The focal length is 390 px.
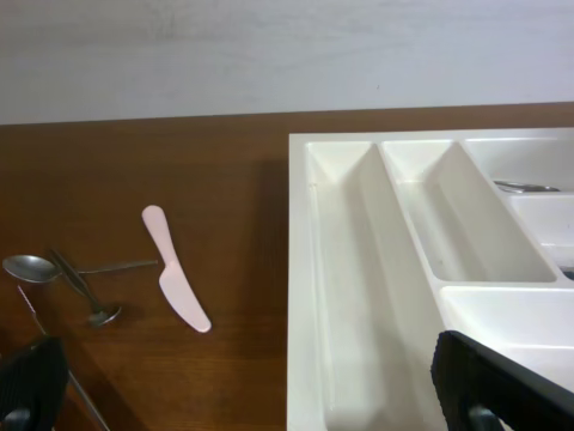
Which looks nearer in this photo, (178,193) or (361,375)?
(361,375)

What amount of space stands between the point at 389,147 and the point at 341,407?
0.882 ft

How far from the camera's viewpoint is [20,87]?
0.572 m

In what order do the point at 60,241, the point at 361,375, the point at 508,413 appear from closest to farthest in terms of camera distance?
the point at 508,413 → the point at 361,375 → the point at 60,241

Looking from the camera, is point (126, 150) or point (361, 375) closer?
point (361, 375)

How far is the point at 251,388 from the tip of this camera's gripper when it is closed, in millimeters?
172

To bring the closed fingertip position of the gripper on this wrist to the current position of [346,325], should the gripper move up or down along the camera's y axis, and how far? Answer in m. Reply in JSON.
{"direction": "down", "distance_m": 0.046}

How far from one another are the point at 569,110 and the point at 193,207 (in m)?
0.551

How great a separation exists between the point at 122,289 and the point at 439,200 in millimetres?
321

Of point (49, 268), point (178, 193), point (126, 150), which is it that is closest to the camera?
point (49, 268)

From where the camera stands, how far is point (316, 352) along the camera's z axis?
219 millimetres

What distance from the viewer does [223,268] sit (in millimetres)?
334

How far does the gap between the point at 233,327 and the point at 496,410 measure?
0.229 metres

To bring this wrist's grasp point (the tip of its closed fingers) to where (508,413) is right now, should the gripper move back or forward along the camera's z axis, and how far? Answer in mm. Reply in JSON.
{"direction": "back", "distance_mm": 22}

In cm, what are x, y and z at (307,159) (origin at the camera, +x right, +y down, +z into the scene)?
(2.0, -5.6, 39.8)

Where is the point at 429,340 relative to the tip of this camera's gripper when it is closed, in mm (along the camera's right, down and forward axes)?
(97, 44, 154)

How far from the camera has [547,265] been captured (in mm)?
272

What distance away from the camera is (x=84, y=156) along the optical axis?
503 mm

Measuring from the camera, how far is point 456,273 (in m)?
0.334

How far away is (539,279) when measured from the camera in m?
0.275

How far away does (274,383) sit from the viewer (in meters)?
0.251

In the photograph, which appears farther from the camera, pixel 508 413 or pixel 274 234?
pixel 274 234

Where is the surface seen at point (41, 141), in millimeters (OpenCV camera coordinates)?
(-365, -110, 545)

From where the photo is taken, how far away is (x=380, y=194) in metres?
0.382

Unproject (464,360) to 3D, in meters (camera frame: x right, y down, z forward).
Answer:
(0.038, 0.031, 0.086)

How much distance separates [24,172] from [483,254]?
52.8 cm

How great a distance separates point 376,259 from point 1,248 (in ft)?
1.169
